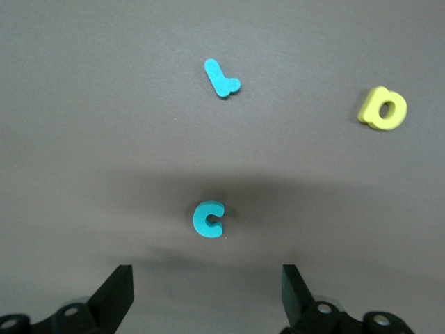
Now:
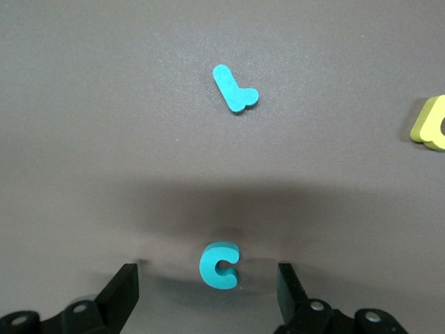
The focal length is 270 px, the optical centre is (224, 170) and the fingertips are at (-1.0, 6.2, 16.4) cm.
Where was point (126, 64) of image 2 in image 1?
[133, 56]
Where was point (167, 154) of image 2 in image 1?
[167, 130]
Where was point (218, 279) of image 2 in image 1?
[207, 229]
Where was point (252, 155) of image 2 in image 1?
[235, 132]
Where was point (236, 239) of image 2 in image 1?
[222, 199]
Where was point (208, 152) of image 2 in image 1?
[200, 128]
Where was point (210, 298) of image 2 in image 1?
[200, 254]
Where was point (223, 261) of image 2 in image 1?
[211, 215]
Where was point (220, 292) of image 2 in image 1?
[209, 241]
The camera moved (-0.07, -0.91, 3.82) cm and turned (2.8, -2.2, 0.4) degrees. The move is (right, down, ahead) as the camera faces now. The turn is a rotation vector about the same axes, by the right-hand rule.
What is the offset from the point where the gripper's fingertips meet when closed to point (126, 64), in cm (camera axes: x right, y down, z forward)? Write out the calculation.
Match in image 1: (133, 56)
Lens distortion: small
With the camera's turn undone = (133, 56) rotated by (-2.8, 2.2, -0.4) degrees = (145, 73)
Shift in x = 145 − 126 = 19 px
Pixels from centre = 145 − 224 = -79 px
Depth = (focal length × move right − pixels from centre × move ahead) / shift = (270 × (-0.07) − (-79) × 3.82) / 19 = (-18.9 − (-301.78)) / 19 = 282.88 / 19 = 14.9 cm
Right of the camera = (x − centre x) × depth / focal length = (126 − 224) × 14.9 / 270 = -5.4 cm
Down from the camera = (y − centre y) × depth / focal length = (64 − 170) × 14.9 / 270 = -5.8 cm
From the fingertips = (right, down, depth) − fingertips = (-5.4, -5.8, 14.9) − (-1.0, 6.2, 16.4) = (-4.4, -12.0, -1.5) cm
Between the fingers? no
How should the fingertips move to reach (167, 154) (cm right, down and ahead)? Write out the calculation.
Match in image 1: (167, 130)
Lens distortion: small
With the camera's turn undone = (167, 130) rotated by (-2.8, 2.2, -0.4) degrees = (178, 144)
Shift in x = 178 − 167 = 11 px
Pixels from centre = 178 − 224 = -46 px
Depth = (focal length × move right − pixels from centre × move ahead) / shift = (270 × (-0.07) − (-46) × 3.82) / 11 = (-18.9 − (-175.72)) / 11 = 156.82 / 11 = 14.3 cm
Right of the camera = (x − centre x) × depth / focal length = (167 − 224) × 14.3 / 270 = -3.0 cm
Down from the camera = (y − centre y) × depth / focal length = (154 − 170) × 14.3 / 270 = -0.8 cm
From the fingertips = (right, down, depth) − fingertips = (-3.0, -0.8, 14.3) − (-1.0, 6.2, 16.4) = (-2.0, -7.0, -2.1) cm
Between the fingers? no
